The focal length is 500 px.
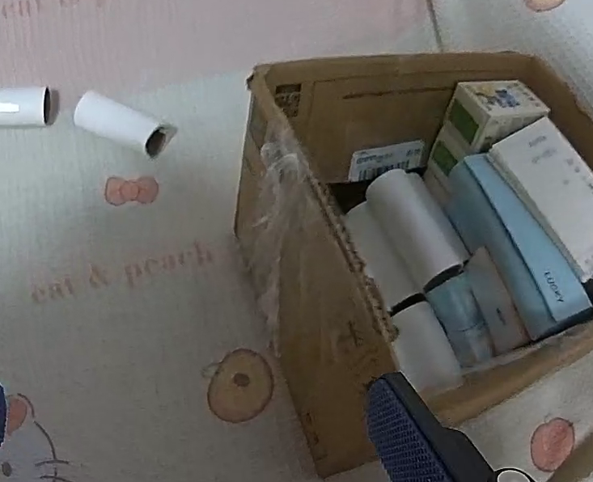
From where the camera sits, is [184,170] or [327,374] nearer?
[327,374]

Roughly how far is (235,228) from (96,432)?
23.4cm

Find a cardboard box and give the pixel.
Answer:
[310, 309]

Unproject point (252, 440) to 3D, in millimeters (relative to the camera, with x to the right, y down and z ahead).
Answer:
(-32, 168, 395)

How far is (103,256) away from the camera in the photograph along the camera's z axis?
46.4 centimetres

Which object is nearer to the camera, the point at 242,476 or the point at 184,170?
the point at 242,476

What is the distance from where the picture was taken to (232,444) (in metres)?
0.392

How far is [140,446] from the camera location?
0.378 meters

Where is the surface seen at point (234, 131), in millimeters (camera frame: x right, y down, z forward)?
(-71, -128, 570)

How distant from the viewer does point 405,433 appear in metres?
0.099

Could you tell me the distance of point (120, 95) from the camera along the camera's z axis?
0.570m

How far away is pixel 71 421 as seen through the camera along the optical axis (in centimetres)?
37.8

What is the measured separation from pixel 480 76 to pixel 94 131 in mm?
422

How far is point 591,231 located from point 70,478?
1.523 ft

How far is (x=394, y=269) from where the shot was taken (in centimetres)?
41.8

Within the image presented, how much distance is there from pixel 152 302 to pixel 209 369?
0.085 meters

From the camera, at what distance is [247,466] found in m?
0.383
